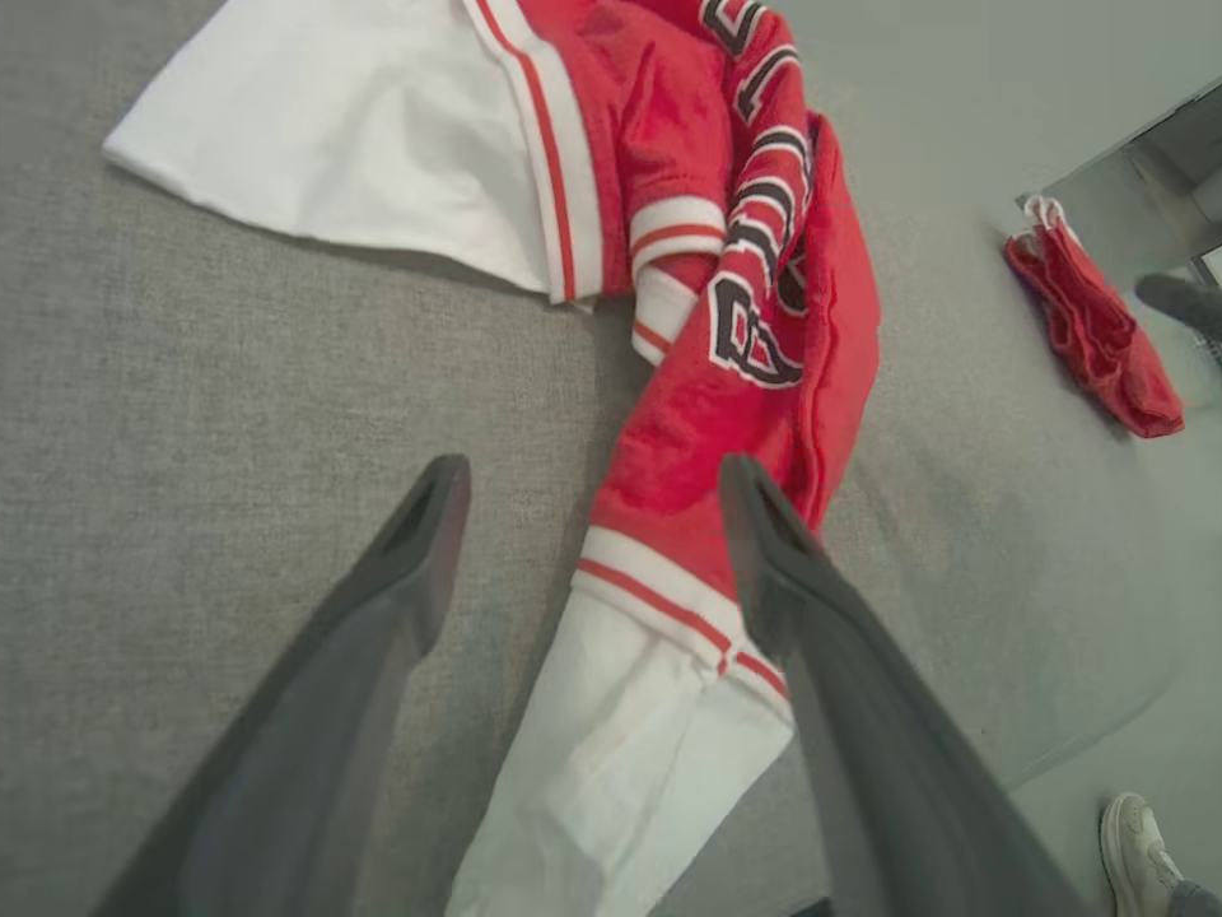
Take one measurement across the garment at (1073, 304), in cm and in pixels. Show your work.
Actual size ≈ 18.1 cm
Endpoints: (1026, 232), (1160, 435)
Apparent size = √((1160 - 1026)² + (435 - 232)²) = 243 px
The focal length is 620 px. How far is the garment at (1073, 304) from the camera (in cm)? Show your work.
Depth = focal length × actual size / apparent size = 620 × 18.1 / 243 = 46.2 cm
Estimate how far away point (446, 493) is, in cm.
9.3
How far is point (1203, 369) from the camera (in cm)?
240.0
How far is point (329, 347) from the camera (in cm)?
16.5
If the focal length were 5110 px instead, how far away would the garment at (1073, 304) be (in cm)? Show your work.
Depth = focal length × actual size / apparent size = 5110 × 18.1 / 243 = 380.6 cm
